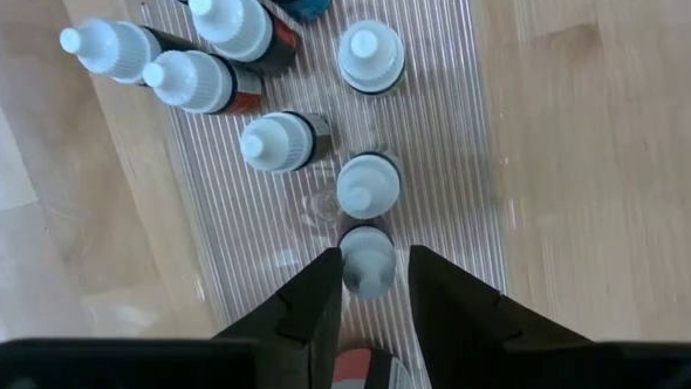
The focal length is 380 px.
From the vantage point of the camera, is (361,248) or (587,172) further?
(587,172)

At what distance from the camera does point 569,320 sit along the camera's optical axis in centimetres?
13.3

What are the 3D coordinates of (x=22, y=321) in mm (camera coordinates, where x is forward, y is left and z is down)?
(180, 156, 61)

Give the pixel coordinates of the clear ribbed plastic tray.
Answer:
[458, 159]

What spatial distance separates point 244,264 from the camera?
0.152 m

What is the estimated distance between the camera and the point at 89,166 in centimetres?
15.7

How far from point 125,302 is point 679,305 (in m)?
0.214

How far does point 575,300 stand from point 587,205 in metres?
0.034

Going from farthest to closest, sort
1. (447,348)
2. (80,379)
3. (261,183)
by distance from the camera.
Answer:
(261,183)
(447,348)
(80,379)

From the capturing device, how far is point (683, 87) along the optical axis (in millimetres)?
115

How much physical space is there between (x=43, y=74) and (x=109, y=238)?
2.82 inches

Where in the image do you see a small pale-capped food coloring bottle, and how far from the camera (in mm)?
(368, 257), 100 mm

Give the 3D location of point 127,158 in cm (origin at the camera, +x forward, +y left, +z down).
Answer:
(15.3, 8.9, -1.5)

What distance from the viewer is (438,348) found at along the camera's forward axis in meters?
0.082

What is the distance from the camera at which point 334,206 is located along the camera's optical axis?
0.463ft

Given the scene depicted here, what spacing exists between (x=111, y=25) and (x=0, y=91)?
3.96 inches

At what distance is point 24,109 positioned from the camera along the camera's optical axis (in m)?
0.157

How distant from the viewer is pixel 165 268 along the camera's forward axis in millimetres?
159

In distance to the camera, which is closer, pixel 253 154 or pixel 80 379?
pixel 80 379
